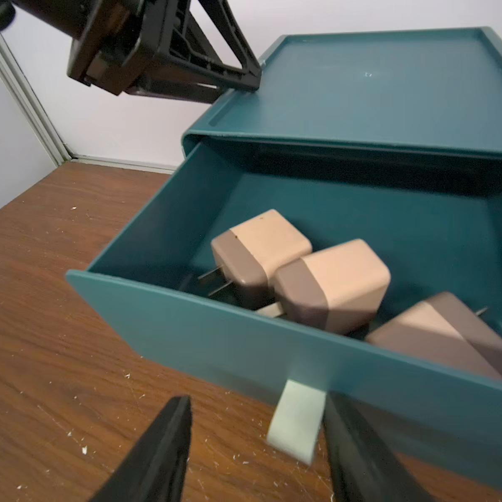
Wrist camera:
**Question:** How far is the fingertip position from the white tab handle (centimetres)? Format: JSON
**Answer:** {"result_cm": 1.8}

